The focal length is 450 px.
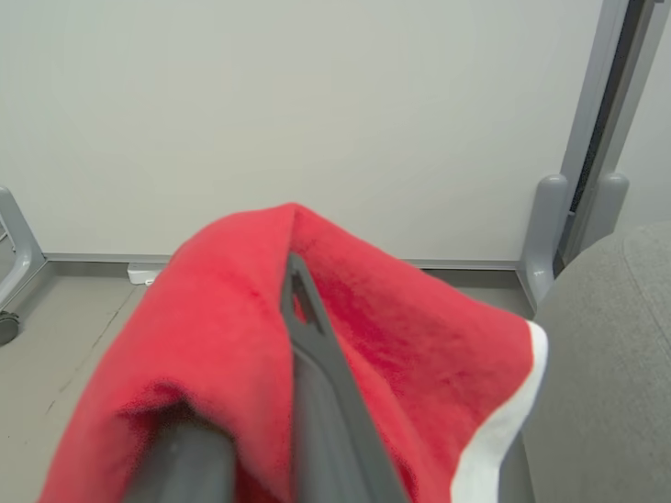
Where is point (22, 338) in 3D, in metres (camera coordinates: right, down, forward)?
(-0.596, 0.167, 0.773)

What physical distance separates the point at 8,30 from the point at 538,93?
76.2 cm

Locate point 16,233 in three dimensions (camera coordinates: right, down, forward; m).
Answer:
(-0.636, -0.035, 0.806)

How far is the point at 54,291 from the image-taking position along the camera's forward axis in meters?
0.876

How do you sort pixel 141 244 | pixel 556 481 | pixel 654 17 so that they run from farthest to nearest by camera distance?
pixel 141 244 > pixel 654 17 > pixel 556 481

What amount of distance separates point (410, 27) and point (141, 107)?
1.336 ft

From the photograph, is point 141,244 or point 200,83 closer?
point 200,83

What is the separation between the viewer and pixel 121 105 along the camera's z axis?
2.147 feet

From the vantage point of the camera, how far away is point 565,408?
1.306ft

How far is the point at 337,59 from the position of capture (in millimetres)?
605

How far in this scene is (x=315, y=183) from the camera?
72.5 cm

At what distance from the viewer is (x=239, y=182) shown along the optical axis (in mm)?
729

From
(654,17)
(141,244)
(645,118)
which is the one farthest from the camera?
(141,244)

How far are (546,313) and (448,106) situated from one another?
1.026 feet

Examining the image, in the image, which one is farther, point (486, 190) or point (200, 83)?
point (486, 190)

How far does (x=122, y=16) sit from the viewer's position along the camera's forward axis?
1.885 feet

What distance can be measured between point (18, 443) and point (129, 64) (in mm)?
594

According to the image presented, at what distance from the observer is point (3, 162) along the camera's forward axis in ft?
2.390

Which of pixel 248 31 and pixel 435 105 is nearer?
pixel 248 31

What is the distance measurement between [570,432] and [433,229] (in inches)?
16.74

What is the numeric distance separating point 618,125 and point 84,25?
0.755 meters

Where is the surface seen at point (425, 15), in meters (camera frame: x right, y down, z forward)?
(0.110, -0.296, 0.570)

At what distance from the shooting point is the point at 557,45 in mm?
588
